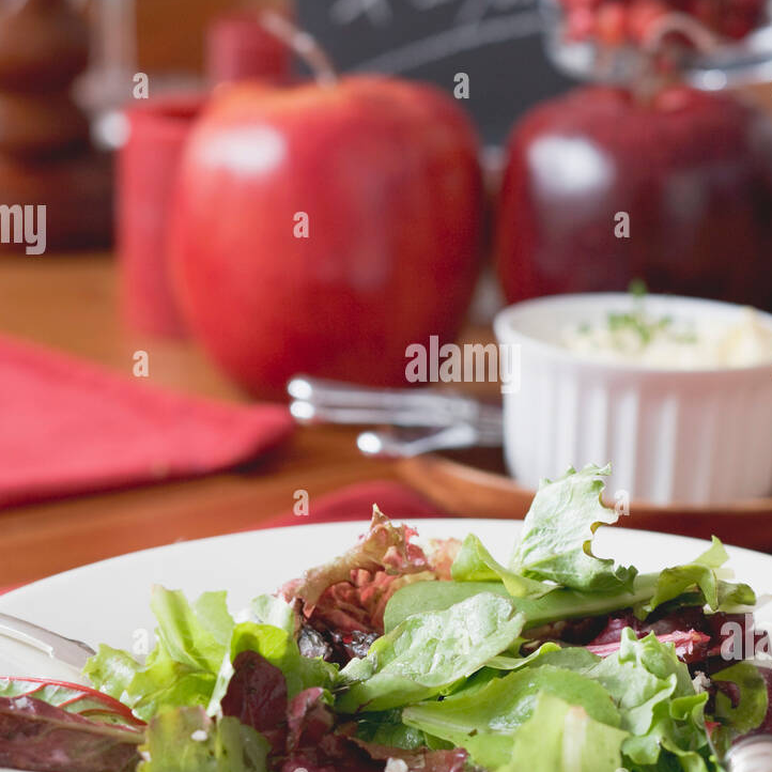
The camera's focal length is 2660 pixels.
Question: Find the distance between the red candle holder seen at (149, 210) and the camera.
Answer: approximately 0.978 meters

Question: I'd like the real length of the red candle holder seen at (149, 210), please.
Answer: approximately 0.085 meters

